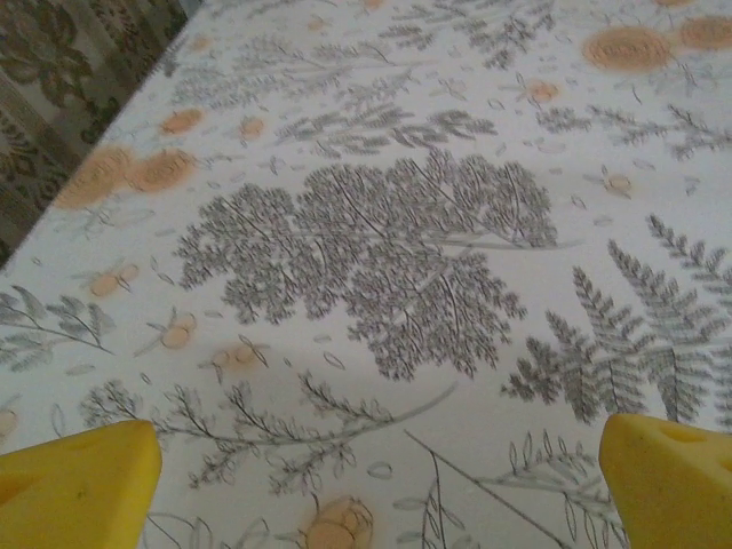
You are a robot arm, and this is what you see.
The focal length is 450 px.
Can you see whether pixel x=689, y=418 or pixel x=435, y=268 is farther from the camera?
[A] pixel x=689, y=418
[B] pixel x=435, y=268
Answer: [B] pixel x=435, y=268
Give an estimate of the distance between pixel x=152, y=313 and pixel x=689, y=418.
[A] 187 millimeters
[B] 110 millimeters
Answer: [A] 187 millimeters
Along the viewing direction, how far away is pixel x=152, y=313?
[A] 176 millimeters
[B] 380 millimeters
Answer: [A] 176 millimeters
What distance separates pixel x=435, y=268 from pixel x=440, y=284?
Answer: 7 millimeters
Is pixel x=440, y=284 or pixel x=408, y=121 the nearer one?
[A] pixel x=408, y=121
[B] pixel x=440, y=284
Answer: [B] pixel x=440, y=284
